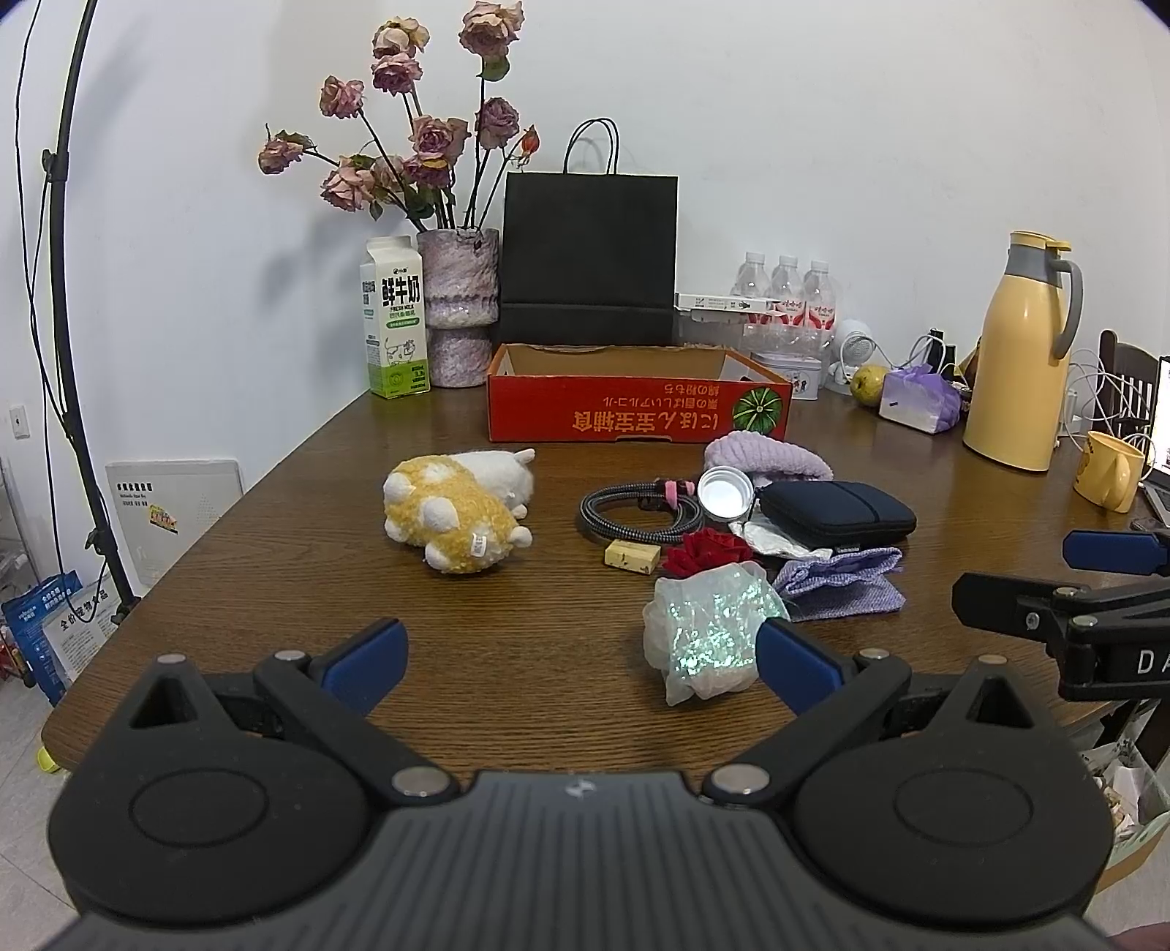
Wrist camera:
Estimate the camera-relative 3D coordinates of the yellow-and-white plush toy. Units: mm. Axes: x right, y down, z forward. (-84, 10, 310)
